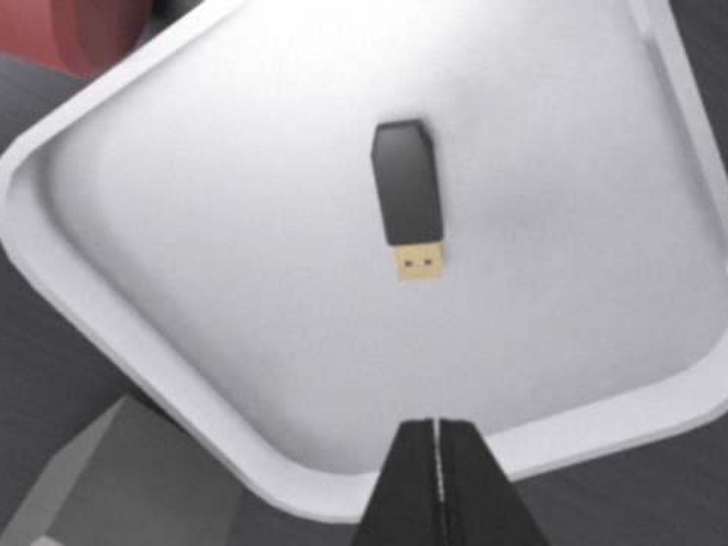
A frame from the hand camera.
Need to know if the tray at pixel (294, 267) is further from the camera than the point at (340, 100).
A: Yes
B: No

A

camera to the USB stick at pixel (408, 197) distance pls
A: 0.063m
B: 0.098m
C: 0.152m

C

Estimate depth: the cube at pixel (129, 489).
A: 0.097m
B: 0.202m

B

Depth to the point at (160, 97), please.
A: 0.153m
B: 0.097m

A

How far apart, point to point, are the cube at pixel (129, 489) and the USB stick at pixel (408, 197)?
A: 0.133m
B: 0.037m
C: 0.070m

A

